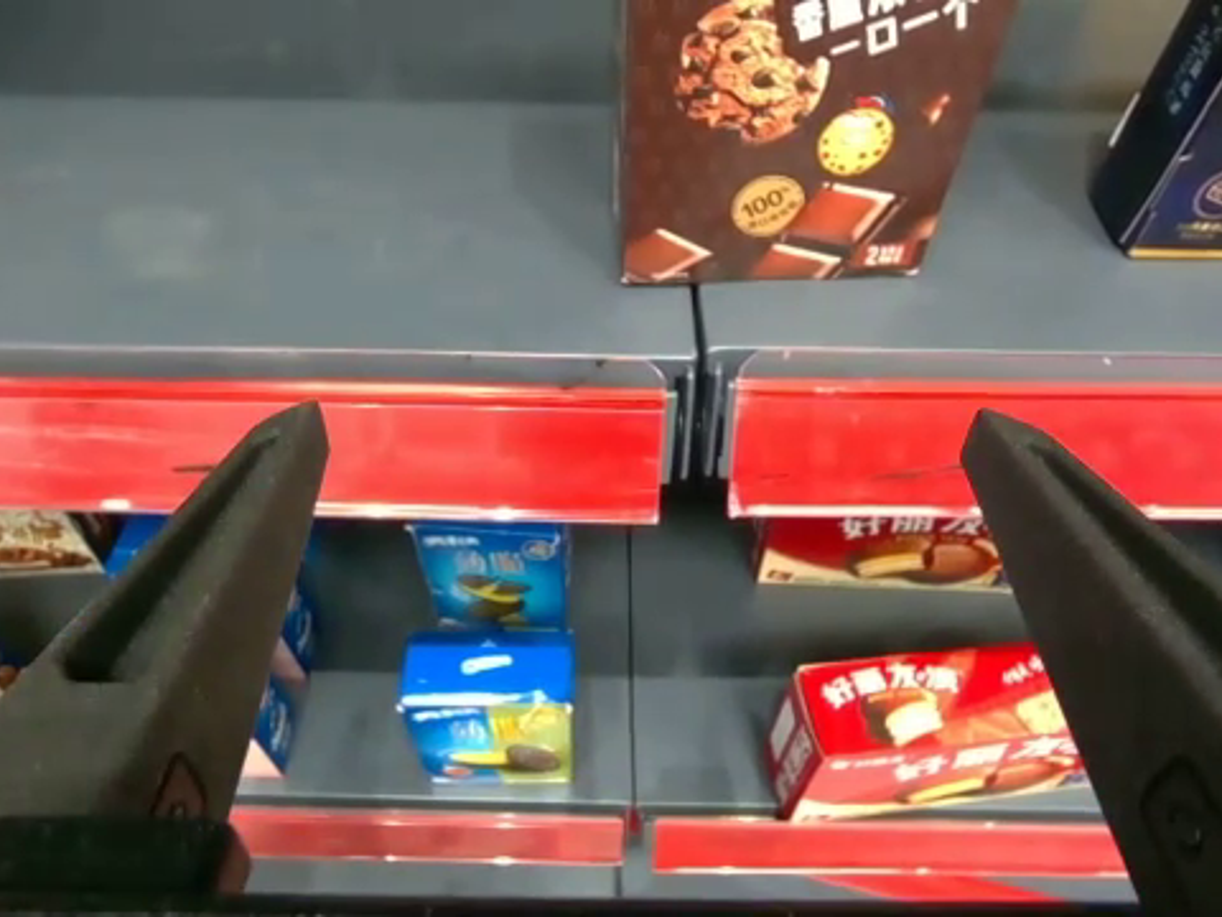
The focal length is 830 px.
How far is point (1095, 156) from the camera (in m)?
0.302
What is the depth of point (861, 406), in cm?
23.6
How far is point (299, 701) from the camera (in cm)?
60.8
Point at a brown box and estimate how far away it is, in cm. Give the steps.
Pixel: (803, 100)
Edge pixels: (622, 141), (963, 141)
Size in the image = 963 − 622 = 341 px
Physical size ≈ 9.6 cm
Depth = focal length × physical size / size in the image = 830 × 9.6 / 341 = 23.4 cm
